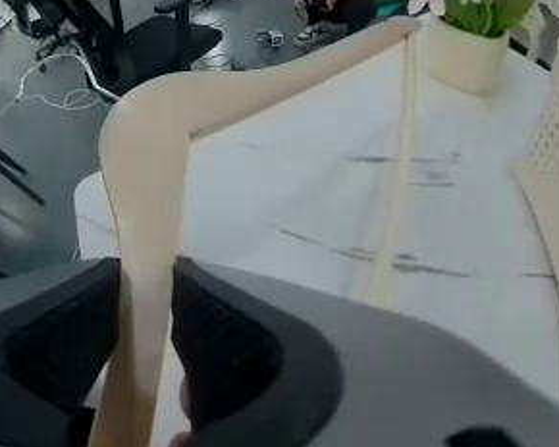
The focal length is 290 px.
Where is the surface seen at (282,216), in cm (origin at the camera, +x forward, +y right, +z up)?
(31.2, 0.3, 0.7)

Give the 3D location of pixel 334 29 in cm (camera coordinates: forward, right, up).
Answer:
(170.4, 45.0, 118.7)

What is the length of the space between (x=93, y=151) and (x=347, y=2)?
1.627m

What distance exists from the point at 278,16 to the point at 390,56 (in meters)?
2.002

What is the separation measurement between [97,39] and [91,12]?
0.150 m

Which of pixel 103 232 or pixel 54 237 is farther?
pixel 54 237

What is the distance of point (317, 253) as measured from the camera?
11.62 inches

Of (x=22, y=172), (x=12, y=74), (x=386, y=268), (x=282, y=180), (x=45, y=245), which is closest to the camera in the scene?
(x=386, y=268)

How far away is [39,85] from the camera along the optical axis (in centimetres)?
164.2

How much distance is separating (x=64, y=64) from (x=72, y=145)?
49.26 inches

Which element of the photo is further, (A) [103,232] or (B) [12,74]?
(B) [12,74]

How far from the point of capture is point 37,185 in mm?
1186

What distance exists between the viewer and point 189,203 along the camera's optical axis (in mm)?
315

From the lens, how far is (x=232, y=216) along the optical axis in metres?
0.310

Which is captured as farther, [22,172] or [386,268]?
[22,172]

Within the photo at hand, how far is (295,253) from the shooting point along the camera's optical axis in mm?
295

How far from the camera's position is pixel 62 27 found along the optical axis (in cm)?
167.9

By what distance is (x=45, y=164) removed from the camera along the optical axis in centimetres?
125.4

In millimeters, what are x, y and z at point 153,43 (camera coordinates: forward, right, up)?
(997, -499, 764)

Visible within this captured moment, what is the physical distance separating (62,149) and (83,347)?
68.77 inches

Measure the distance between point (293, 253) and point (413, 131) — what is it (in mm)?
207

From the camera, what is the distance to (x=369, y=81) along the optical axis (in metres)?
0.399

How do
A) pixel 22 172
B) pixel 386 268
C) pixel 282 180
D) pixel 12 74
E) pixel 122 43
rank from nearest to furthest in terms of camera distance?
pixel 386 268, pixel 282 180, pixel 122 43, pixel 22 172, pixel 12 74
